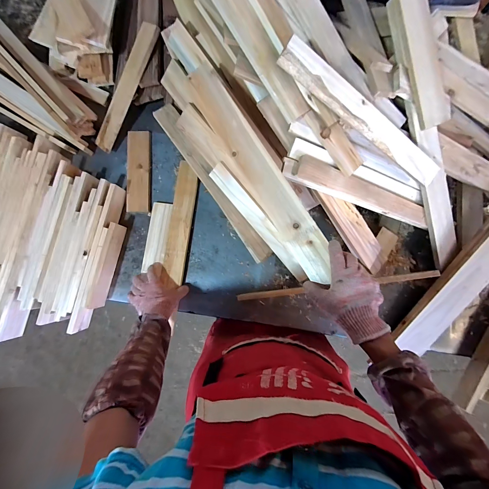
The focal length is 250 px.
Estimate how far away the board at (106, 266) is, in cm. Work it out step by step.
Opposite edges: (117, 224), (91, 309)
True size ≈ 24.6 cm
Size in the image = √((117 - 91)² + (309 - 224)²) = 89 px
Distance = focal length × true size / size in the image = 250 × 24.6 / 89 = 69.1 cm
